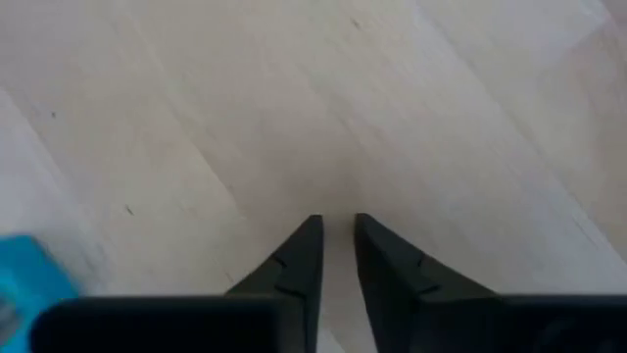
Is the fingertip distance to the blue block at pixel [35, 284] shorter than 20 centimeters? yes
